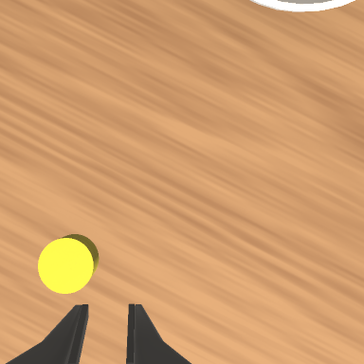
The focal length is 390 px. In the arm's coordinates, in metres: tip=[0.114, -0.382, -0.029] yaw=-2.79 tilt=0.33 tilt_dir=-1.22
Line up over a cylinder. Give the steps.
Cylinder: at (68, 264)
Where the gripper would land: (116, 284)
Offset right in the image ≈ -0.017 m
Offset up in the image ≈ 0.012 m
Image right, in the arm's axes = (cos(yaw), sin(yaw)) = (cos(-2.79), sin(-2.79)) = (-0.939, -0.344)
Image up, in the arm's axes = (-sin(yaw), cos(yaw)) = (0.344, -0.939)
Move = offset right · image right + offset up · image up = -0.017 · (-0.939, -0.344) + 0.012 · (0.344, -0.939) = (0.020, -0.005) m
Target = tip + move = (0.114, -0.382) + (0.020, -0.005) = (0.134, -0.387) m
Distance to move = √(0.020² + (-0.005)²) = 0.021 m
Already lined up (within 0.02 m)? 0.021 ≥ 0.02, so no
